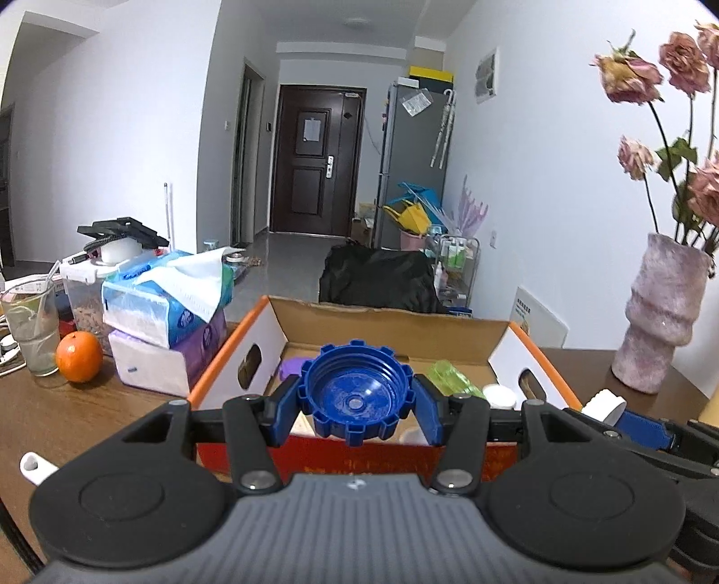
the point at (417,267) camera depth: 145.3 centimeters.
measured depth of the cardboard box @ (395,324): 42.2 centimeters.
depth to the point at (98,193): 217.8 centimeters.
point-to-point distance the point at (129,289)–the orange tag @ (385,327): Orange tag not visible.
